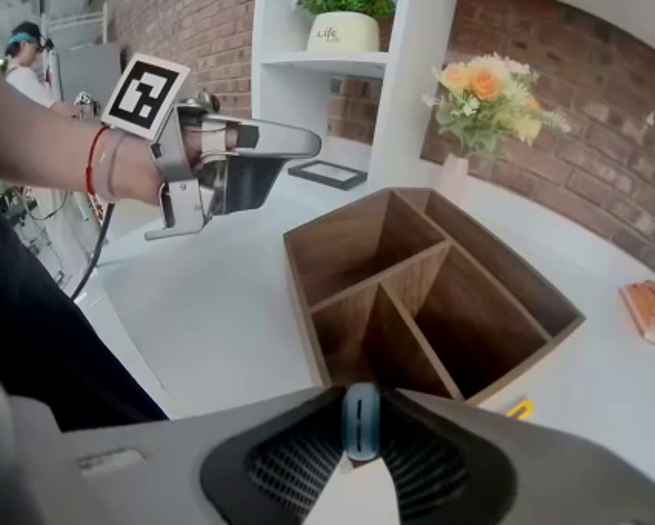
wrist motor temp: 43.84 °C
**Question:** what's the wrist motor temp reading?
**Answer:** The wrist motor is at 43.84 °C.

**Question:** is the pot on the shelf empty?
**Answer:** No, there's a green plant in it.

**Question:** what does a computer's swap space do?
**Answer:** It uses disk storage to hold memory pages when RAM runs short.

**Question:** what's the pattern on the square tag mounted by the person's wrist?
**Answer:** black and white fiducial-style blocks

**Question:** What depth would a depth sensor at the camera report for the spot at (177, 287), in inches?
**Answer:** 10.7 inches

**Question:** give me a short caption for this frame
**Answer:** Wooden divided organizer on a white tabletop

